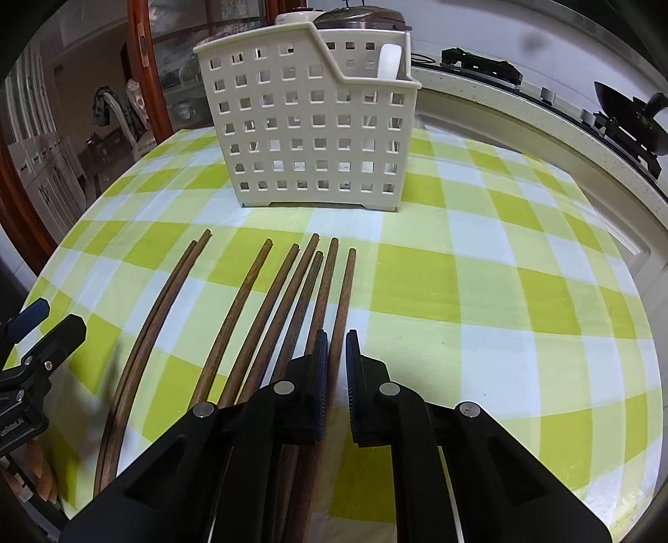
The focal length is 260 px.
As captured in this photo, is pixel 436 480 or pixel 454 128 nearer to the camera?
pixel 436 480

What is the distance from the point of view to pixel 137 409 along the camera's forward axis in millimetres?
107

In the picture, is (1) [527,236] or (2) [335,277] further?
(1) [527,236]

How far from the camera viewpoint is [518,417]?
0.102 m

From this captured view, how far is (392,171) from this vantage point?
0.587ft

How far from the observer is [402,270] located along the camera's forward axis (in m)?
0.169

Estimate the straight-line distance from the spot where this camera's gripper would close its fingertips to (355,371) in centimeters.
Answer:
3.9

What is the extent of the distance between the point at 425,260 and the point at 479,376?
8.8 centimetres

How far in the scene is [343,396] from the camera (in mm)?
119

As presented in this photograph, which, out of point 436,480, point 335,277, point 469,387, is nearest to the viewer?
point 436,480

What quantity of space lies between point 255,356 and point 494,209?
24.6 cm

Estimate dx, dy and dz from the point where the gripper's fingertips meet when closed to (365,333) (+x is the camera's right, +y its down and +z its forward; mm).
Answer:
(16, -4, 13)

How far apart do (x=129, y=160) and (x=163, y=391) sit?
408.0cm

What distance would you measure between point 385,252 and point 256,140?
0.127 m

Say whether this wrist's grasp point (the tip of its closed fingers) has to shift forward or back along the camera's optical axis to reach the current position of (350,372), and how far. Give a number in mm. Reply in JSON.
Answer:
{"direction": "back", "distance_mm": 36}

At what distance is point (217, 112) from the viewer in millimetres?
146

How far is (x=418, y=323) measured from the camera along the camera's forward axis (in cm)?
14.5

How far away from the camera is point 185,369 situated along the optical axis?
12.7 cm

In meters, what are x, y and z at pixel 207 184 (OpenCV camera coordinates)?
(-0.146, -0.104, 0.255)

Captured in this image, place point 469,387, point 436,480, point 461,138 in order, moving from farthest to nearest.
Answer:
point 461,138, point 469,387, point 436,480

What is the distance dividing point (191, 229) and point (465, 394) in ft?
0.803

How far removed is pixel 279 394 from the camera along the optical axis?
7.5 centimetres

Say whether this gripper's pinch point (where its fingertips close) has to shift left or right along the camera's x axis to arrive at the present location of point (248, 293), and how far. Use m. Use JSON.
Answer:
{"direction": "left", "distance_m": 0.057}

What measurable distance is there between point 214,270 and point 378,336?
12.3cm

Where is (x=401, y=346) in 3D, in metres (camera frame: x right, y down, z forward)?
(0.036, 0.039, 0.136)

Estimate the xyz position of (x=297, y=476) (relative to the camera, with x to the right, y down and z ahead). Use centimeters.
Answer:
(-1.8, 9.4, 9.3)
